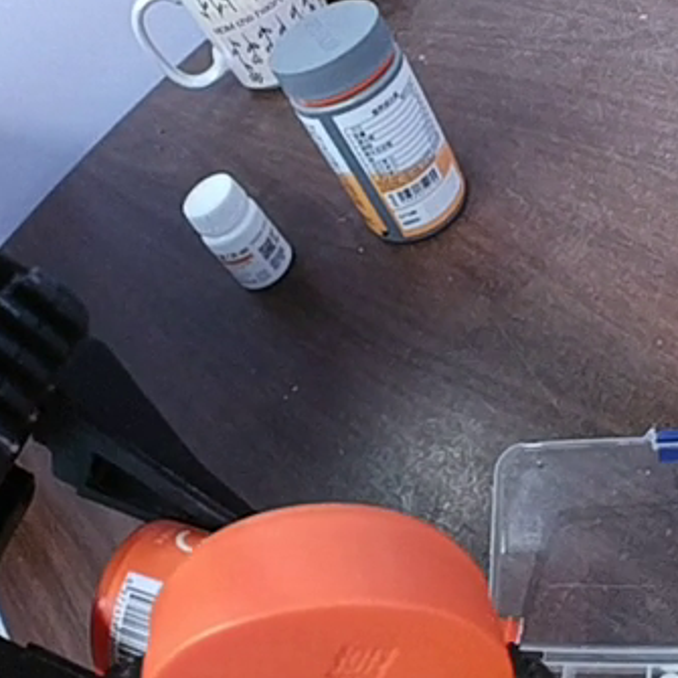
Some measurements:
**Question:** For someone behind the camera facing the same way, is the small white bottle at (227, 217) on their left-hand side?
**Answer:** yes

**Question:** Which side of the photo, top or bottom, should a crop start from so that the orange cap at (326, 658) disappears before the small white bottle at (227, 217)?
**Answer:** bottom

